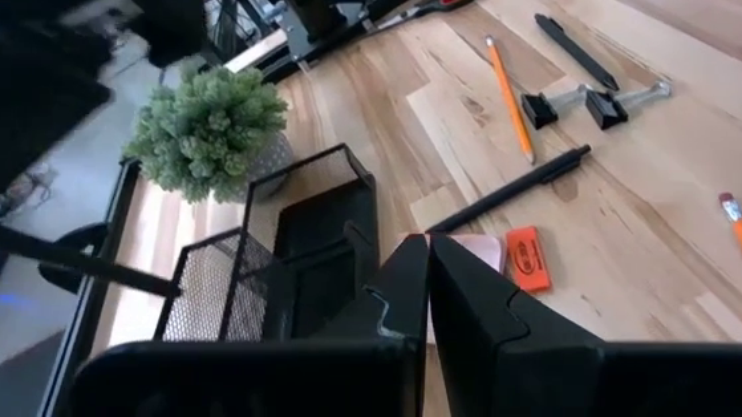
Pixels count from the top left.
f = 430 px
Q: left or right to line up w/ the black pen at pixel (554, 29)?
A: right
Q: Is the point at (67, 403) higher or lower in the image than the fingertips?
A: lower
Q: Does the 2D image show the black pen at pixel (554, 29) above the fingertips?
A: yes
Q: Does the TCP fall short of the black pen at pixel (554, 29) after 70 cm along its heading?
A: no
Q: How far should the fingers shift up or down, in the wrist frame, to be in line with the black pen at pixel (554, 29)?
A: 5.2 cm up
